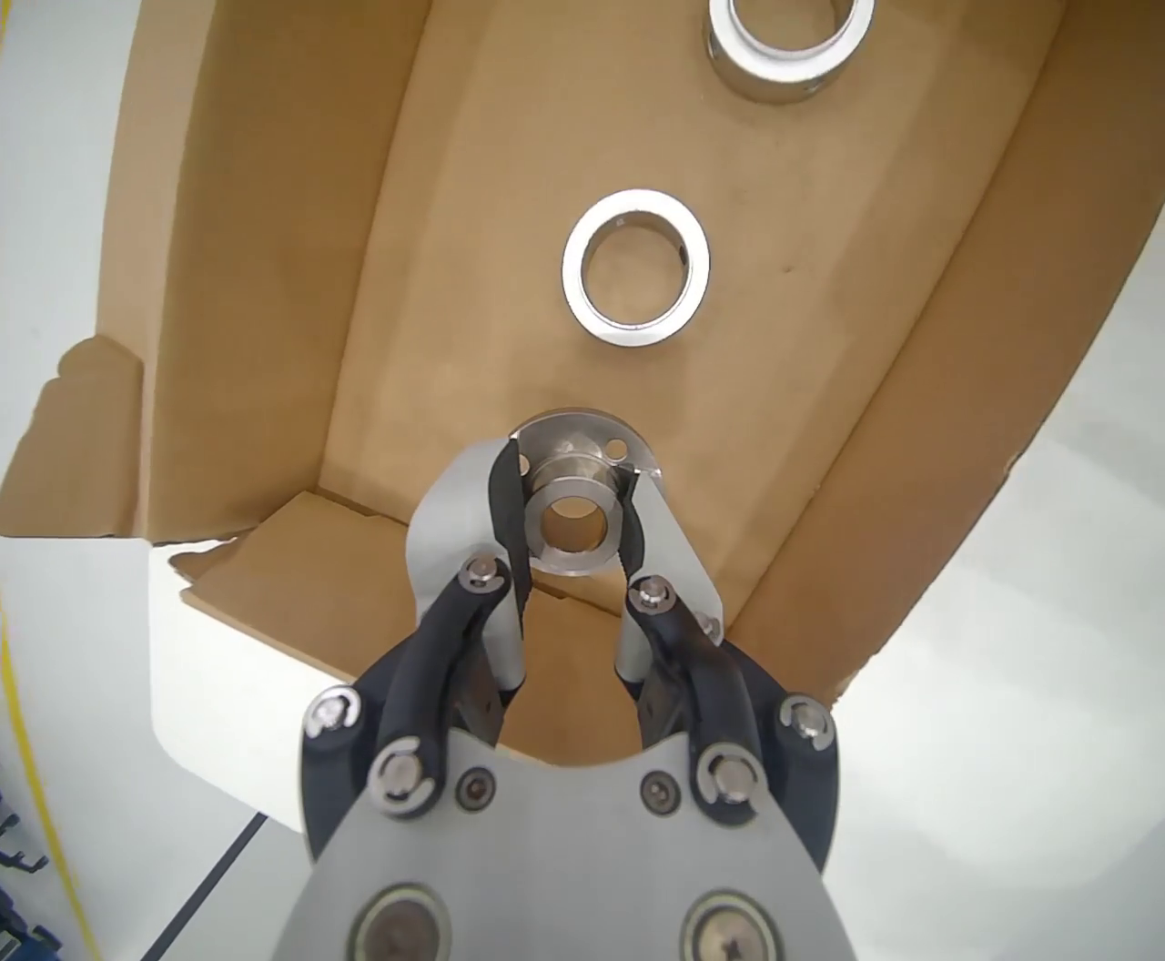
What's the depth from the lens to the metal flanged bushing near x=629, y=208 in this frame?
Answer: Along the camera's viewing axis, the metal flanged bushing near x=629, y=208 is 138 mm out.
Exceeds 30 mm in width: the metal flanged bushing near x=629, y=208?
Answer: Yes.
